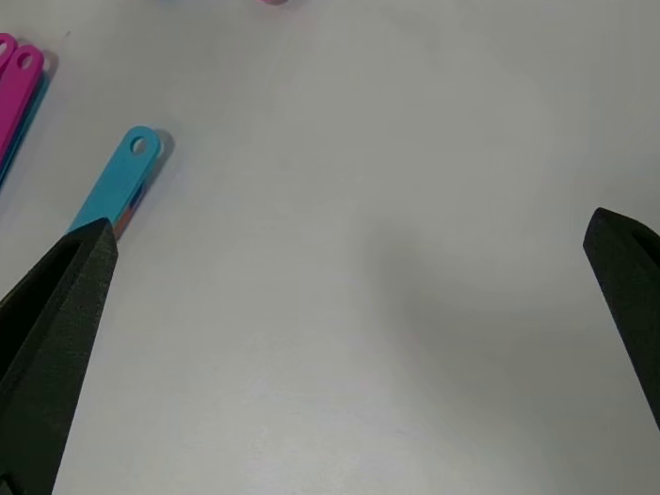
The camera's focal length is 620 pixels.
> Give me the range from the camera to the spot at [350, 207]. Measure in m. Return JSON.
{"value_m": 0.27}
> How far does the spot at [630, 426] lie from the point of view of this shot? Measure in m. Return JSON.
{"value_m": 0.23}
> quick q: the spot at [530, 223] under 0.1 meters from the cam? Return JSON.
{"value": false}
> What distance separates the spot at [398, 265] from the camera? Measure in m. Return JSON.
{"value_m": 0.26}
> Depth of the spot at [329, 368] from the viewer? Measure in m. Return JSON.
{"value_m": 0.26}
